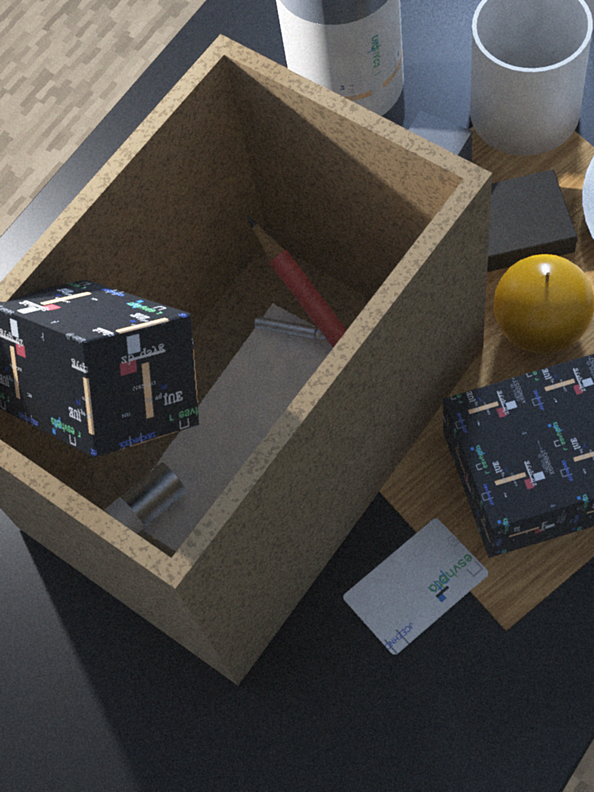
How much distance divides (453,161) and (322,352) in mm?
198

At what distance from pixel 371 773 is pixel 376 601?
0.112 metres

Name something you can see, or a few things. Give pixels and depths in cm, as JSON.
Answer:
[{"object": "battery", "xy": [147, 498], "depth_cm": 84.4}, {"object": "marker", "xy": [300, 286], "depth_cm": 88.0}]

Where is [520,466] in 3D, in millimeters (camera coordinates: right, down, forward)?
(146, 46, 843)

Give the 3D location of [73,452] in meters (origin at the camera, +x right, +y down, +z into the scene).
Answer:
(-0.158, 0.039, 0.912)

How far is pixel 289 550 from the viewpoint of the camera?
0.798 m

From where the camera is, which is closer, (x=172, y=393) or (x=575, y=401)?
(x=172, y=393)

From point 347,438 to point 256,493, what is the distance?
4.16 inches

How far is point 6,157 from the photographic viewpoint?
2066 millimetres

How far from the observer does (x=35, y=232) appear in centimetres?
103.6

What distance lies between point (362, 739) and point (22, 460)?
0.984ft

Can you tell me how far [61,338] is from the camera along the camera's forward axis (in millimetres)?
682

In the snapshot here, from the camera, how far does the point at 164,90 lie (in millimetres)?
1083

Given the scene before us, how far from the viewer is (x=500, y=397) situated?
2.839 ft

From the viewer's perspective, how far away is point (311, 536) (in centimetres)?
82.3

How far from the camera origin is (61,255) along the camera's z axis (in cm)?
77.1

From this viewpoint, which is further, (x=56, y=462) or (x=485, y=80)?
(x=485, y=80)

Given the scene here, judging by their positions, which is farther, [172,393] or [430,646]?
[430,646]
